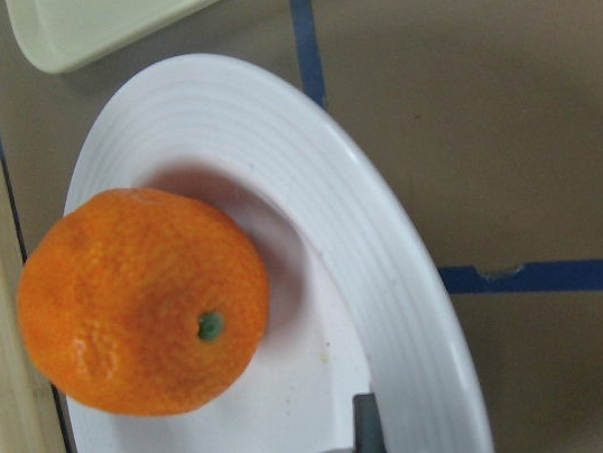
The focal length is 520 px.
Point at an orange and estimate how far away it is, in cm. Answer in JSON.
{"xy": [141, 301], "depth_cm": 13.7}
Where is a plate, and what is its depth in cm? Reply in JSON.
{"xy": [206, 127], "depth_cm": 14.5}
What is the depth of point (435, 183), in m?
0.18
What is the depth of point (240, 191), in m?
0.15
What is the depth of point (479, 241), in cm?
17.7
